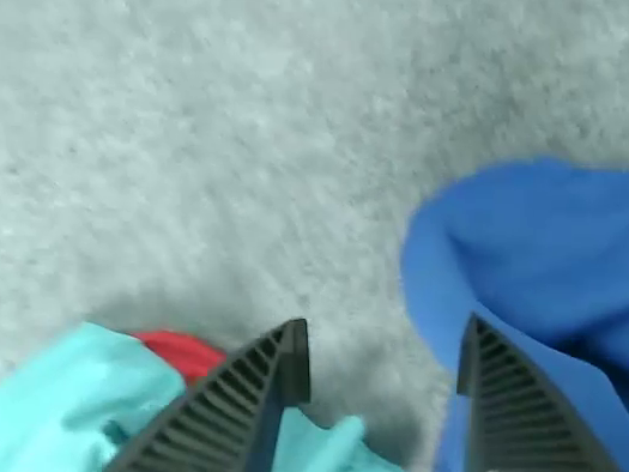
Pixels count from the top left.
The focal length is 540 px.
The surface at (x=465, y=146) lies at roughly 0.251m from the camera.
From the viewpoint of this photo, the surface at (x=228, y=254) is 0.273m away.
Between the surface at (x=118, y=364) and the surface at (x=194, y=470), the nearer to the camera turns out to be the surface at (x=194, y=470).
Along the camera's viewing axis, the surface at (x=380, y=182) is 0.259m out.
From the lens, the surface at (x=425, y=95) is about 0.257m away.
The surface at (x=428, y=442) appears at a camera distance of 0.244m.
